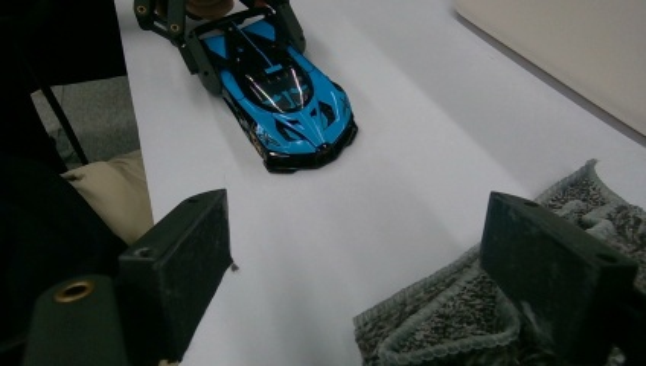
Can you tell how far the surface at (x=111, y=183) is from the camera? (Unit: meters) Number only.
0.328
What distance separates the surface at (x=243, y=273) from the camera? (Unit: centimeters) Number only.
16.8
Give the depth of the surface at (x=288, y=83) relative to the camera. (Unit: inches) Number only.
8.8
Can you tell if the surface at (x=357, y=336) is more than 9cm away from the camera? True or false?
True
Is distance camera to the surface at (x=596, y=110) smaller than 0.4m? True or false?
True
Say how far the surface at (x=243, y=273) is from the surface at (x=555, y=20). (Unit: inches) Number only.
10.1
